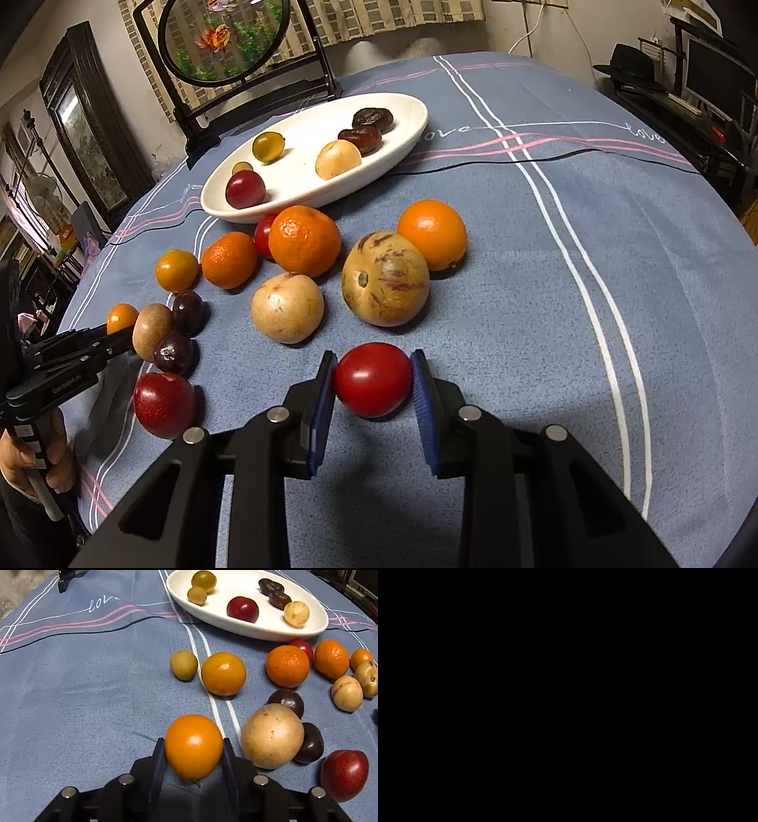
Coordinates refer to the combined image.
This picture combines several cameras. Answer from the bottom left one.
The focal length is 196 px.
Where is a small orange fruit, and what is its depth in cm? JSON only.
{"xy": [193, 744], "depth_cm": 10.2}
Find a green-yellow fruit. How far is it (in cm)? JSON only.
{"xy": [203, 580], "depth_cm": 26.0}
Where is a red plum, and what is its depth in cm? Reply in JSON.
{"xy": [344, 774], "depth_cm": 9.2}
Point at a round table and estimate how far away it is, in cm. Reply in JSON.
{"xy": [65, 682], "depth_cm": 16.8}
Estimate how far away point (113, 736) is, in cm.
13.9
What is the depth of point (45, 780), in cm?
10.9
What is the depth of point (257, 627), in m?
0.182
